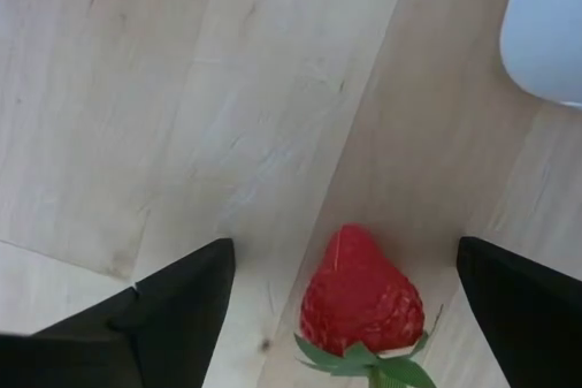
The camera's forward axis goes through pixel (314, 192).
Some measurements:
Input: Give the green leaf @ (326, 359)'s location relative to the fingertip point as (x, y, z) in cm; axes follow the camera with x right, y down, z forward.
Output: [-0.7, 2.0, -2.3]
